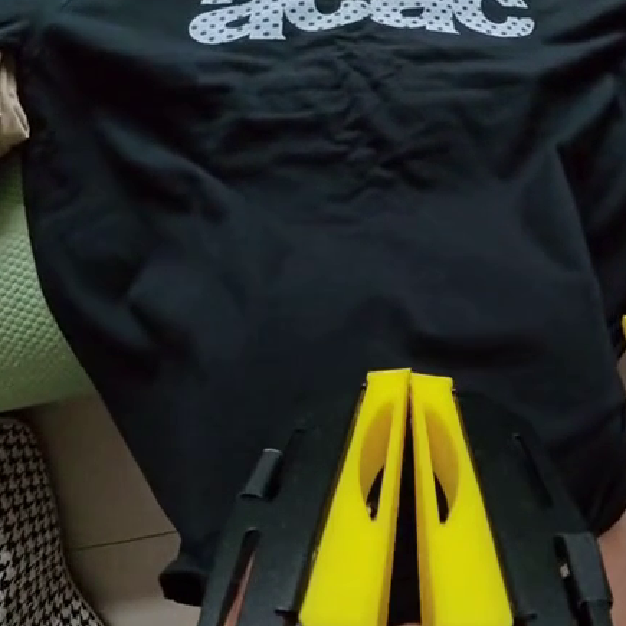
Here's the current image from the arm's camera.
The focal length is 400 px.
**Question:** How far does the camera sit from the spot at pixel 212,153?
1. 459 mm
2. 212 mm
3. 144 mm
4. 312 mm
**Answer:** 4

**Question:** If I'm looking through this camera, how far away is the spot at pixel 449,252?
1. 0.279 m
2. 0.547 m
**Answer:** 1

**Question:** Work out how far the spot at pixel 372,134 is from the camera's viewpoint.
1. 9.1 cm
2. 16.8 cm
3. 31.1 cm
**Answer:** 3

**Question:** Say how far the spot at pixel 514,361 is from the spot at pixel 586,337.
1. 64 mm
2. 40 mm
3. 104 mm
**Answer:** 1

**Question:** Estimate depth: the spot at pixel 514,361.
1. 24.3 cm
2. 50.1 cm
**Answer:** 1

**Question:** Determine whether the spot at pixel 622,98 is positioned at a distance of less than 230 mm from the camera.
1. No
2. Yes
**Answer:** 1

